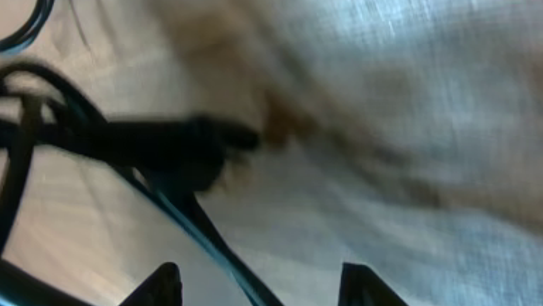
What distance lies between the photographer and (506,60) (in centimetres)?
9.2

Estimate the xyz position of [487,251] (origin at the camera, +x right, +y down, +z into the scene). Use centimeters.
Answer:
(4.8, 2.2, 10.5)

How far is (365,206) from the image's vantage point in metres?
0.127

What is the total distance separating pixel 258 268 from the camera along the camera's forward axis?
0.562ft

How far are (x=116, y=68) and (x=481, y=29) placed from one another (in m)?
0.178

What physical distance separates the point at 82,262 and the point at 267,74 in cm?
25.5

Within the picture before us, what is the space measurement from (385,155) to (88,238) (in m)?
0.256

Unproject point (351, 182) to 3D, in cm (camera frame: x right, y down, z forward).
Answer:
(2.2, 0.8, 12.9)

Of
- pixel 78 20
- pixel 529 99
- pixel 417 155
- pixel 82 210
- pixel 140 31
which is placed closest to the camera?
pixel 529 99

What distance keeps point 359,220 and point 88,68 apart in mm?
187

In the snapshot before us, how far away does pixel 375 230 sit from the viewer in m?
0.127

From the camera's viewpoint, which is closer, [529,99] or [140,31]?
[529,99]

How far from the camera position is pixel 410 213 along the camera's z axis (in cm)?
11.7

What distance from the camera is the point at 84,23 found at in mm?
243

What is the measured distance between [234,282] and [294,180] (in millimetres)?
65

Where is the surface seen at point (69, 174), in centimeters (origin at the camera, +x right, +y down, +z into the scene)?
(-13.9, 1.5, 31.7)

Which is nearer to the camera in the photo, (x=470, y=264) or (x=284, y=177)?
(x=470, y=264)

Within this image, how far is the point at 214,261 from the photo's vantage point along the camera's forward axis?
0.196m

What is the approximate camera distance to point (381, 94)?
0.378ft

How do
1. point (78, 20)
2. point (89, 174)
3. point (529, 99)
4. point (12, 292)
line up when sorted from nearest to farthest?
1. point (12, 292)
2. point (529, 99)
3. point (78, 20)
4. point (89, 174)

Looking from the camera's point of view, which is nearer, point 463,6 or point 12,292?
point 12,292

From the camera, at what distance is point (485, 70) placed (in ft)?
0.312
